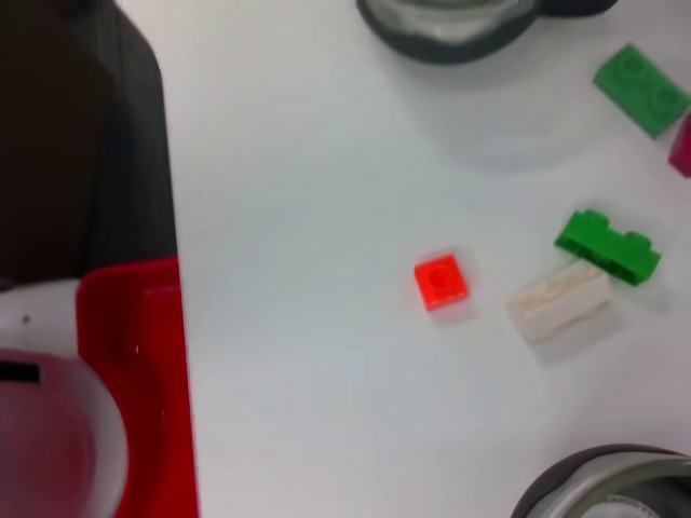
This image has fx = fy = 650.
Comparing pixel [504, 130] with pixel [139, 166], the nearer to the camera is pixel [504, 130].
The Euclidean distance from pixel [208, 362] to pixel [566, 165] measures 152 mm.
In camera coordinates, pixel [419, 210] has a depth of 246 mm.
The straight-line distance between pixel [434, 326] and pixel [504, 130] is 79 mm.
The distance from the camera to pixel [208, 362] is 246 mm.
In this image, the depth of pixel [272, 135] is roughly 258 mm.
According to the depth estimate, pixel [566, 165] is 243 mm from the camera.
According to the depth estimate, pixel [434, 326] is 238 mm from the camera.
